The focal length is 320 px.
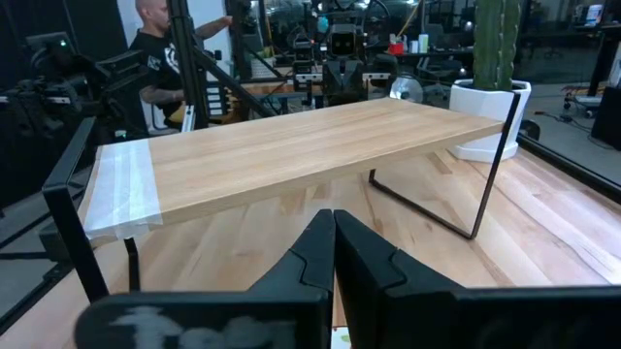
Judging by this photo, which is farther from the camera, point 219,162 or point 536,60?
point 536,60

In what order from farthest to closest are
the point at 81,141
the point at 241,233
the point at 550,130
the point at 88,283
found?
the point at 550,130
the point at 241,233
the point at 81,141
the point at 88,283

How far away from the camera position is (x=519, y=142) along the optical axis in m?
0.666

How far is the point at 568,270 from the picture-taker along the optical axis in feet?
1.091

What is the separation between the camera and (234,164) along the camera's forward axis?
0.893 feet

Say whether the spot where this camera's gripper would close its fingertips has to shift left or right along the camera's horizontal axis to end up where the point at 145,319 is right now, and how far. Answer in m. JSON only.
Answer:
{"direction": "left", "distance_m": 0.028}

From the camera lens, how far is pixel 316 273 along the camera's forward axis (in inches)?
2.53

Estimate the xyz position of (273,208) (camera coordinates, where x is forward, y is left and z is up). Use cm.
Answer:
(49.2, 5.7, -5.2)

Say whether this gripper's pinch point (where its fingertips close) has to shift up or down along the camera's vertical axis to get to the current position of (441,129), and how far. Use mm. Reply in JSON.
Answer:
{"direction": "up", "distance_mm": 68}

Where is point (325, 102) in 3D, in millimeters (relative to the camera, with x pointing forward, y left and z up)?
(577, -29, 134)

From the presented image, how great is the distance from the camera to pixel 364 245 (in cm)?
7.9

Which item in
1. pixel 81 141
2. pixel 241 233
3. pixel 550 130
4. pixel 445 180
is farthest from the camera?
pixel 550 130

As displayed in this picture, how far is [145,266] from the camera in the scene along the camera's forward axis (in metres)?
0.380

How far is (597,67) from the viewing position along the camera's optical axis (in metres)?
3.561

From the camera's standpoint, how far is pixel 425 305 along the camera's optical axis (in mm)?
47

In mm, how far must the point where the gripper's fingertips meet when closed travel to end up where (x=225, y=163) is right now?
186

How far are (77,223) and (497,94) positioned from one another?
61.6 cm

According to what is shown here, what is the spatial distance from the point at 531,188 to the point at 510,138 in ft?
0.459

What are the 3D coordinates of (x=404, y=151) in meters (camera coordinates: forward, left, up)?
(0.287, -0.086, 0.022)

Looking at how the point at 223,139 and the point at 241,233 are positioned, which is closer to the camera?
the point at 223,139

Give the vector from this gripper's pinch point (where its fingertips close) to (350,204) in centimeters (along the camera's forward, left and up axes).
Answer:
(38.0, -5.3, -2.6)

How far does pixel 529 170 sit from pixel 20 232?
104.58 inches

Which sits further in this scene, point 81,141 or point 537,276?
point 537,276

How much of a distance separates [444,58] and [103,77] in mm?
3558

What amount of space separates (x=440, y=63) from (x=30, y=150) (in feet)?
12.821

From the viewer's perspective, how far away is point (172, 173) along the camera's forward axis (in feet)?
0.855

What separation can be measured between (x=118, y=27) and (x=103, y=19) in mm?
158
